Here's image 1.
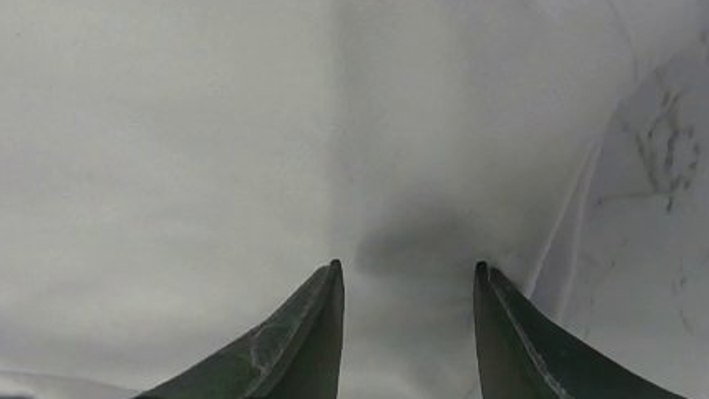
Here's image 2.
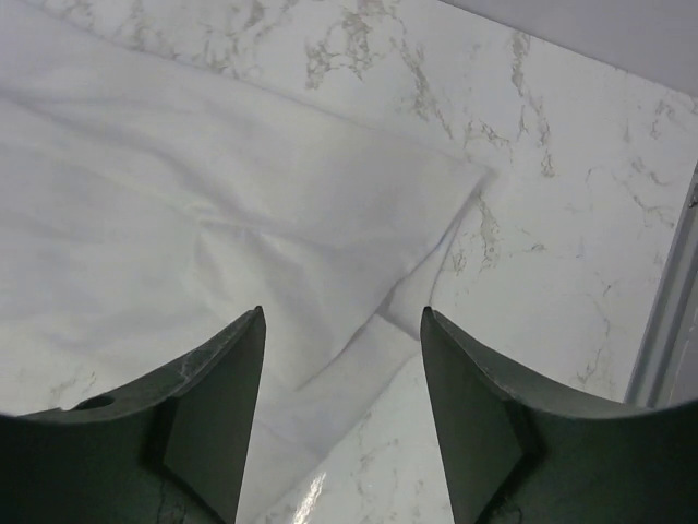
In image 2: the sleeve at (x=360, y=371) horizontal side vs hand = right
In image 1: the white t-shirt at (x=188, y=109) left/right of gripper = left
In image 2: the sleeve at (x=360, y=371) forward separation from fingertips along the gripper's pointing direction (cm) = 8.7
